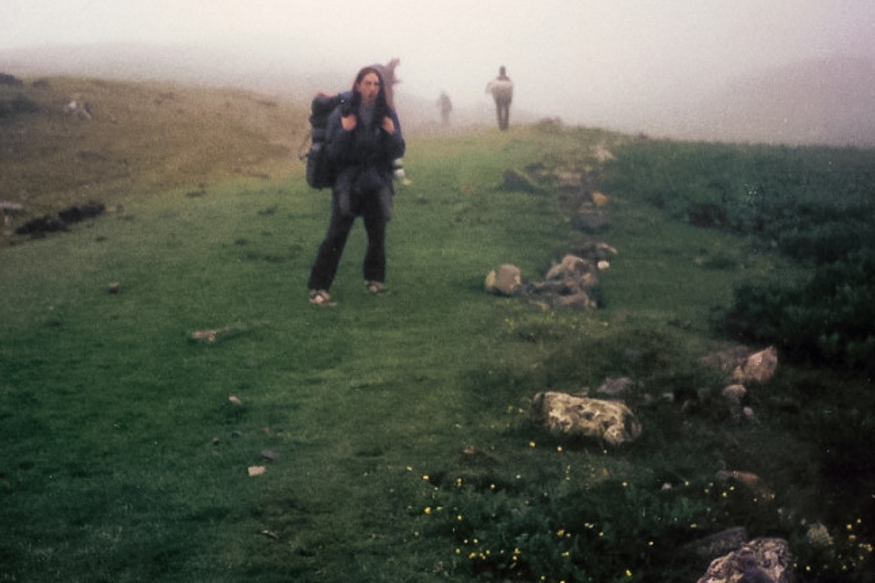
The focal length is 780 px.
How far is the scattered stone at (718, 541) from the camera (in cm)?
474.2
